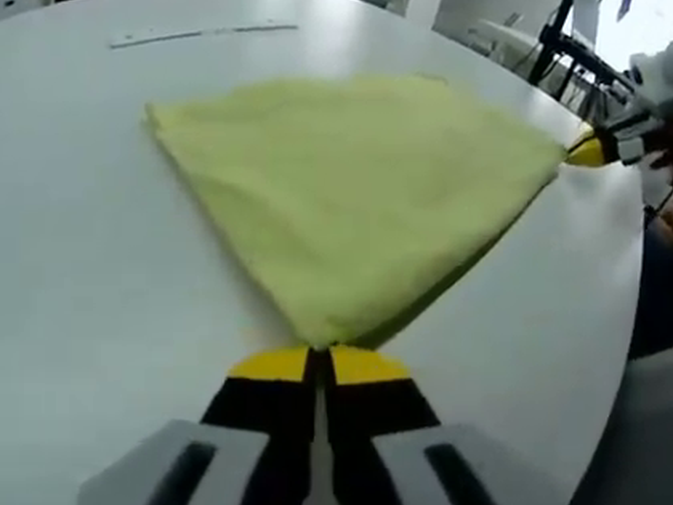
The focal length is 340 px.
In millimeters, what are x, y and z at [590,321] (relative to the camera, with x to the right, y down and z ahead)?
(173, 54, 180)

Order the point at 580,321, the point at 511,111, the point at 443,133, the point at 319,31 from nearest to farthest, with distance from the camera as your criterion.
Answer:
the point at 580,321, the point at 443,133, the point at 511,111, the point at 319,31

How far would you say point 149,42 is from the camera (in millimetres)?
319

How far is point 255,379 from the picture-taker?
0.308 feet

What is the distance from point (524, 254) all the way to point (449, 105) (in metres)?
0.211

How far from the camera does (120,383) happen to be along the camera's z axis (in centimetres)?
10.5

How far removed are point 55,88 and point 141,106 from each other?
124 mm

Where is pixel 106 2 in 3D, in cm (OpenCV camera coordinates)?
(-52.0, -54.5, 47.1)

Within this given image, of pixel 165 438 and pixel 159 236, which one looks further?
pixel 159 236

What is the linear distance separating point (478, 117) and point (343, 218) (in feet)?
0.827

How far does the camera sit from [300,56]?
354mm

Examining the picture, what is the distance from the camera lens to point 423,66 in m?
0.439

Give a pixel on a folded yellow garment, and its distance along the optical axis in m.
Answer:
(350,180), 0.209 m

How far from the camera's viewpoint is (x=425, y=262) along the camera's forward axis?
177mm

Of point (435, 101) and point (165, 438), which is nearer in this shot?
point (165, 438)

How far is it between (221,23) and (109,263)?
448 mm

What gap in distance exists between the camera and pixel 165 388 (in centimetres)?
11.0

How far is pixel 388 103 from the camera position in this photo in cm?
29.9
